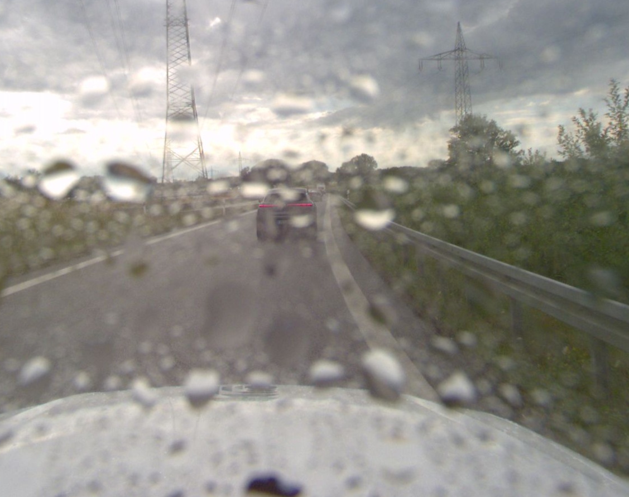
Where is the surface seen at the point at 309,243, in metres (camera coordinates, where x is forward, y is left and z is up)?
(14.93, 0.27, 0.16)

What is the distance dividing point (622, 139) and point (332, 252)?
20.2 feet

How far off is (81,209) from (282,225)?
9.51 meters

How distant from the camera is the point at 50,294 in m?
7.53

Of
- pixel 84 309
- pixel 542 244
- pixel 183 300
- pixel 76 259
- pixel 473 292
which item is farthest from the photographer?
pixel 76 259

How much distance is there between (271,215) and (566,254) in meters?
7.08

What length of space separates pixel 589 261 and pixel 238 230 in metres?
8.45

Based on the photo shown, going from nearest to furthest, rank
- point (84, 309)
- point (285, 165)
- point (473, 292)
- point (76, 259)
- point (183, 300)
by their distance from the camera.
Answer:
1. point (84, 309)
2. point (183, 300)
3. point (473, 292)
4. point (76, 259)
5. point (285, 165)

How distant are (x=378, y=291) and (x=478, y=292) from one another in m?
1.31

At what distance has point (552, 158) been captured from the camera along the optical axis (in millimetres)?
12985

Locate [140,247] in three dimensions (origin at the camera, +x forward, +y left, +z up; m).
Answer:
(13.74, 4.63, 0.01)

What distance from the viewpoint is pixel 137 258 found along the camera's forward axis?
11760 millimetres

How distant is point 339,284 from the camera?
28.5ft

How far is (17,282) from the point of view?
8.16m

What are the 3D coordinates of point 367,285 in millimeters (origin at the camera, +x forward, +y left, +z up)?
(8572, -707, -519)

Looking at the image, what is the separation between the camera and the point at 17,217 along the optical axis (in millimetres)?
17403

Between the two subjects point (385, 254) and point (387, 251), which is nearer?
point (385, 254)

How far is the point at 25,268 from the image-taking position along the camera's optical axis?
9983mm

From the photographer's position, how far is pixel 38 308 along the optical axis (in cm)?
647

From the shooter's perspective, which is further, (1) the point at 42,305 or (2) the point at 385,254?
(2) the point at 385,254

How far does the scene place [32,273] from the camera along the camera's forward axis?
9.15 meters

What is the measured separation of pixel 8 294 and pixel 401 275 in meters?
6.04

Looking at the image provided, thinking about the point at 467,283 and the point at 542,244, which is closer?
the point at 467,283
